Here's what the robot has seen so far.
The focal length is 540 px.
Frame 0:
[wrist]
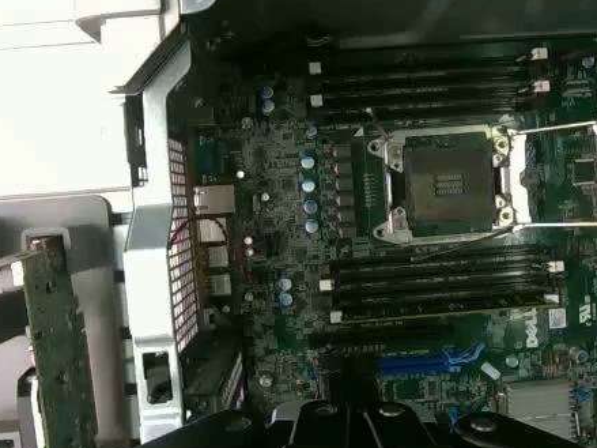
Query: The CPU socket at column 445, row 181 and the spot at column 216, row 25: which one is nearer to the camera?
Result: The closer one is the spot at column 216, row 25.
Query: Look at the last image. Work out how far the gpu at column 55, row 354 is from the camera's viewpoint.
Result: Estimated at 31 cm.
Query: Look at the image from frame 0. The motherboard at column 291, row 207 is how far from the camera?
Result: Maybe 35 cm.
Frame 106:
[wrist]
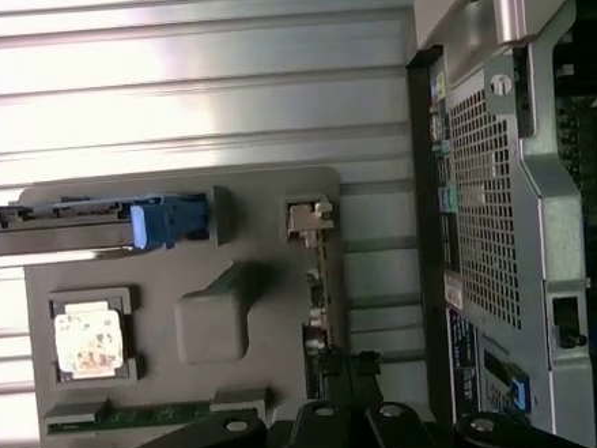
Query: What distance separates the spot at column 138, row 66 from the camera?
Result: Somewhere near 37 cm.
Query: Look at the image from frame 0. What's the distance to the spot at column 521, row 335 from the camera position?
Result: About 35 cm from the camera.
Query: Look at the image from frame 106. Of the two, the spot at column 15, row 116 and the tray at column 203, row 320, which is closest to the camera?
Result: the tray at column 203, row 320
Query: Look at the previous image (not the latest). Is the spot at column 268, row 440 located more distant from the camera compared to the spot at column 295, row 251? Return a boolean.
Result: False
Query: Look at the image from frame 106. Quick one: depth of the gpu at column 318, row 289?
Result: 30 cm or so.
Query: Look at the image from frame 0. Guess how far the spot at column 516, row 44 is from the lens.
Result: 34 cm, roughly.
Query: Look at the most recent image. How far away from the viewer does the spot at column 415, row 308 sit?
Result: 37 cm.
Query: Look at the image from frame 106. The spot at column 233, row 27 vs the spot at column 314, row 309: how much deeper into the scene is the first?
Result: 6 cm farther.
